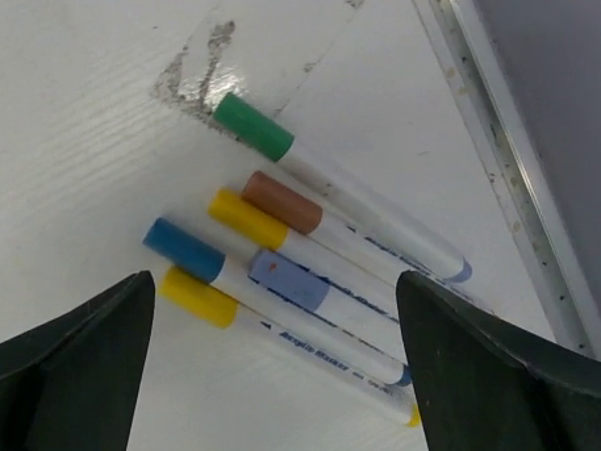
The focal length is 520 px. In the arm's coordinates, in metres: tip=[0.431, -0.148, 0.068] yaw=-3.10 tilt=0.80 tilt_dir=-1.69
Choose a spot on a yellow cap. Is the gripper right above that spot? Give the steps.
Yellow cap: pixel (229, 207)
Where the gripper would land: (255, 236)
Error right in the picture: about -0.010 m
Error up in the picture: about 0.011 m
Picture right, in the arm's axes = (cos(yaw), sin(yaw)) = (cos(-3.10), sin(-3.10)) = (-0.999, -0.042)
Picture up, in the arm's axes = (-sin(yaw), cos(yaw)) = (0.042, -0.999)
Move = error right * picture right + error up * picture up = -0.010 * (-0.999, -0.042) + 0.011 * (0.042, -0.999) = (0.010, -0.011) m
Goal = tip + move = (0.431, -0.148) + (0.010, -0.011) = (0.441, -0.159) m
Distance to move = sqrt(0.010^2 + (-0.011)^2) = 0.015 m
Lined up (within 0.02 m)? 0.015 < 0.02, so yes
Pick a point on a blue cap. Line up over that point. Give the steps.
Blue cap: pixel (191, 253)
Where the gripper would land: (255, 236)
Error right in the picture: about -0.024 m
Error up in the picture: about -0.005 m
Picture right, in the arm's axes = (cos(yaw), sin(yaw)) = (cos(-3.10), sin(-3.10)) = (-0.999, -0.042)
Picture up, in the arm's axes = (-sin(yaw), cos(yaw)) = (0.042, -0.999)
Move = error right * picture right + error up * picture up = -0.024 * (-0.999, -0.042) + (-0.005) * (0.042, -0.999) = (0.024, 0.006) m
Goal = tip + move = (0.431, -0.148) + (0.024, 0.006) = (0.455, -0.142) m
Distance to move = sqrt(0.024^2 + 0.006^2) = 0.025 m
Lined up before the move (within 0.02 m)? 0.025 >= 0.02, so no
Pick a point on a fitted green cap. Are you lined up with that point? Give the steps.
Fitted green cap: pixel (243, 120)
Where the gripper would land: (255, 236)
Error right in the picture: about -0.004 m
Error up in the picture: about 0.044 m
Picture right, in the arm's axes = (cos(yaw), sin(yaw)) = (cos(-3.10), sin(-3.10)) = (-0.999, -0.042)
Picture up, in the arm's axes = (-sin(yaw), cos(yaw)) = (0.042, -0.999)
Move = error right * picture right + error up * picture up = -0.004 * (-0.999, -0.042) + 0.044 * (0.042, -0.999) = (0.006, -0.044) m
Goal = tip + move = (0.431, -0.148) + (0.006, -0.044) = (0.437, -0.192) m
Distance to move = sqrt(0.006^2 + (-0.044)^2) = 0.044 m
Lined up (within 0.02 m)? 0.044 >= 0.02, so no
